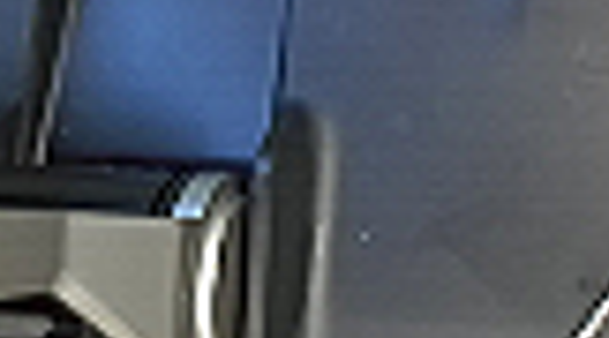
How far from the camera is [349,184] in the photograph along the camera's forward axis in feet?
1.322

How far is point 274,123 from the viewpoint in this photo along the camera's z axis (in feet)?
1.355

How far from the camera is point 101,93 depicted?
19.35 inches

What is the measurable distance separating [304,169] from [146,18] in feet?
0.606

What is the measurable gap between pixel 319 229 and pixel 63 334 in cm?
17.6

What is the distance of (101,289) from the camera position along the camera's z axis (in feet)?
0.891

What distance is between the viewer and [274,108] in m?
0.424

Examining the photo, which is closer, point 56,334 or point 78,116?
point 56,334

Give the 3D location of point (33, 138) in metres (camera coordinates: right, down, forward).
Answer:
(-0.193, -0.021, 0.481)

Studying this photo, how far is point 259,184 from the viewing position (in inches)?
15.15

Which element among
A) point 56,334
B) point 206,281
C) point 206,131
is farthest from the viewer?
point 206,131

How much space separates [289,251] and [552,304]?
146 millimetres

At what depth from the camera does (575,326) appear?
362 mm

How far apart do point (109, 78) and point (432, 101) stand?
0.235m

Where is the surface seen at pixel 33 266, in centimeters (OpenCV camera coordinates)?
(-9.7, 3.5, 23.8)

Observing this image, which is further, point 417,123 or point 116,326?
point 417,123

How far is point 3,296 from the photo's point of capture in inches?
8.96

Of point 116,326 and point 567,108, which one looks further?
point 567,108

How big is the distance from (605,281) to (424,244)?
0.096 metres

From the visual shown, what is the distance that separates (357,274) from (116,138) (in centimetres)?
20.3

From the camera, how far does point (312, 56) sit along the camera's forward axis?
0.425 m

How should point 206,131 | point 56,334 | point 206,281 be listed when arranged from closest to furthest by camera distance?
point 56,334 < point 206,281 < point 206,131

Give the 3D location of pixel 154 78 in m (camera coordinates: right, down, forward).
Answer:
(-0.107, -0.064, 0.484)
